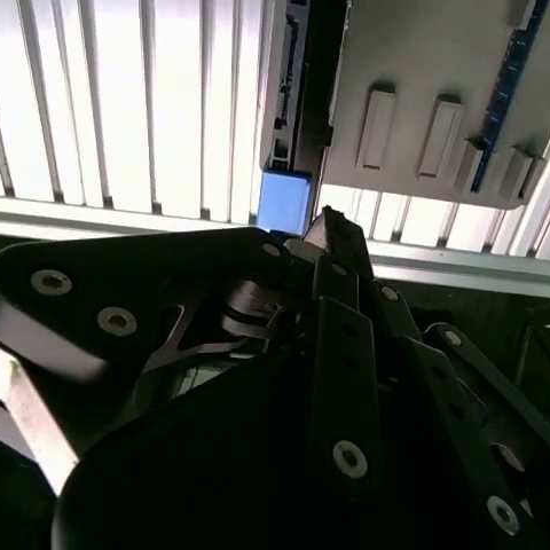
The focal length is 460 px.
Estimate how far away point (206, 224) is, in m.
0.376
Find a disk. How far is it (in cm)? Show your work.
Position in the image: (285, 201)
Edges: (279, 232), (288, 171)
Size in the image = sqrt((288 - 279)^2 + (232 - 171)^2) = 62 px
True size ≈ 2.8 cm
Depth = focal length * true size / size in the image = 460 * 2.8 / 62 = 20.8 cm
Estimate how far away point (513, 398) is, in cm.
10.5
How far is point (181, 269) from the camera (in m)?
0.093
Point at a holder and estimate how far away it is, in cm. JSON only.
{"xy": [432, 68], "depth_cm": 30.1}
